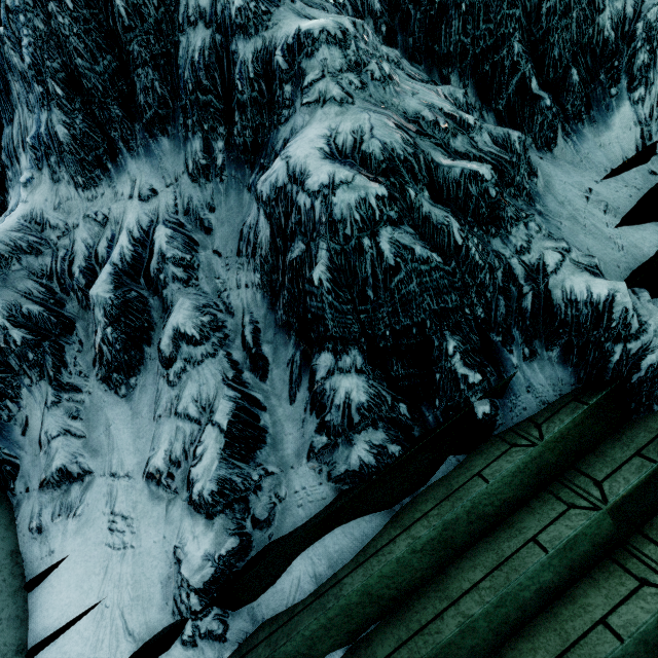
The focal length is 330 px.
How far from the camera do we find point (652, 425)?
1.05 metres

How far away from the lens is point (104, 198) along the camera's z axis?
1.47 meters

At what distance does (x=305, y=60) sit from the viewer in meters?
1.12

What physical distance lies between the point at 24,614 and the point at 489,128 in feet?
8.26

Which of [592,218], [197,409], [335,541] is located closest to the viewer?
[335,541]

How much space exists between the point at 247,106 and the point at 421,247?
0.88 m

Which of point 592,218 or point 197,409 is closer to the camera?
point 197,409

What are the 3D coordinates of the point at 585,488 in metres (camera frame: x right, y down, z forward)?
(0.78, 0.49, 1.01)

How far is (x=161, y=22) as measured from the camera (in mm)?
1337

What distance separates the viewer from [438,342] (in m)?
1.11

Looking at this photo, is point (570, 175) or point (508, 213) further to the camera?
point (570, 175)

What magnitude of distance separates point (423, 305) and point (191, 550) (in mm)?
1115

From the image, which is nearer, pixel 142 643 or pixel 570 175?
pixel 142 643

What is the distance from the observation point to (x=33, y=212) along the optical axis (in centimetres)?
151

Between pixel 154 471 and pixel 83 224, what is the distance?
1.12m

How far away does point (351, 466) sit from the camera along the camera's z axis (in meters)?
1.12

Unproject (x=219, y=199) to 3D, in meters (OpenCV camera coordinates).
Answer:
(-0.47, -0.55, 1.40)

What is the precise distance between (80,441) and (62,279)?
70cm

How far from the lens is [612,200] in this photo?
55.9 inches

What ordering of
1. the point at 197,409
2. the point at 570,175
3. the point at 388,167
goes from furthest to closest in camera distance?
1. the point at 570,175
2. the point at 197,409
3. the point at 388,167

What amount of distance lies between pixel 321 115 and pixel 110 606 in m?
1.80

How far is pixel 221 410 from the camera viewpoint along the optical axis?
117cm

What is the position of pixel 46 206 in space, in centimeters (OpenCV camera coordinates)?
(-130, -56, 151)
